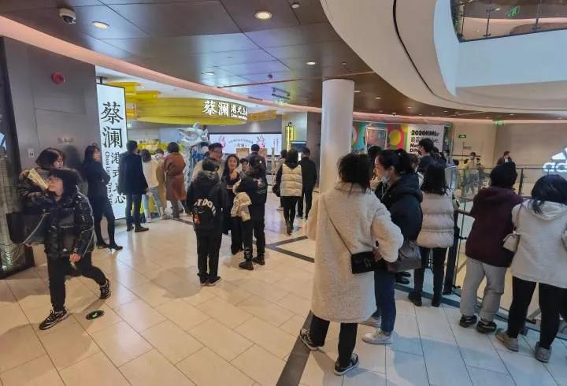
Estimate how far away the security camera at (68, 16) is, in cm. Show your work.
Endpoints: (58, 14), (76, 14)
Real size ≈ 16.5 cm
Size in pixels = 76 - 58 = 18 px
Focal length ≈ 300 px
Distance from the camera = focal length × real size / size in pixels = 300 × 16.5 / 18 = 275.0 cm
